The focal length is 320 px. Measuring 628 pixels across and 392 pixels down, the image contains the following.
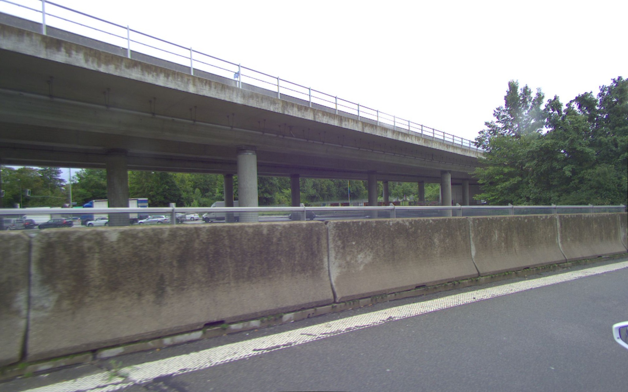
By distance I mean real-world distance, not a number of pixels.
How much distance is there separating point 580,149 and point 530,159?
2.88 m

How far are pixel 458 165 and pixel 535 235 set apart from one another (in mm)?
38940

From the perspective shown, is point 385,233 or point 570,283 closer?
point 385,233

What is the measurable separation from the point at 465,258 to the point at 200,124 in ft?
44.1

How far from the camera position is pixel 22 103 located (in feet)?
38.7

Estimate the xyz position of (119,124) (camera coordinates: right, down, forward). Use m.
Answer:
(-8.69, -3.13, 14.23)

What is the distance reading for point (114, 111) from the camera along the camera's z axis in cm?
1269

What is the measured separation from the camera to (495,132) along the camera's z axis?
70.9 ft

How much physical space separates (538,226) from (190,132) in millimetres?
15350

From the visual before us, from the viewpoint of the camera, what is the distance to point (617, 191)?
13.3 m

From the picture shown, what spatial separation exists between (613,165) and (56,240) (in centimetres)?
1888

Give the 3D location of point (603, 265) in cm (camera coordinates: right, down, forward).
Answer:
(625, 139, 700)

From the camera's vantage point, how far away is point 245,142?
62.7 feet

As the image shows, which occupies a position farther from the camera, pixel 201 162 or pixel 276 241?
pixel 201 162

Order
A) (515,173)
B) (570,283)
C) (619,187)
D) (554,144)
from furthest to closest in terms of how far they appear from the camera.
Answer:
(515,173) > (554,144) > (619,187) > (570,283)

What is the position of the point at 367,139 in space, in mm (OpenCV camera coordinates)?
(4041, -4453, 25419)

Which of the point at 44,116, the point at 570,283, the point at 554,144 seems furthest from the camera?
the point at 554,144

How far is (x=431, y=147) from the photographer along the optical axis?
97.7ft

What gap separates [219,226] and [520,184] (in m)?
18.9

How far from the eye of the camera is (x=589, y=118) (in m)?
15.9

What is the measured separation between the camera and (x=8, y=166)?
28.5 m

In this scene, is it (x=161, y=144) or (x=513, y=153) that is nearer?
(x=513, y=153)

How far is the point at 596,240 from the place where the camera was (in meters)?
8.01
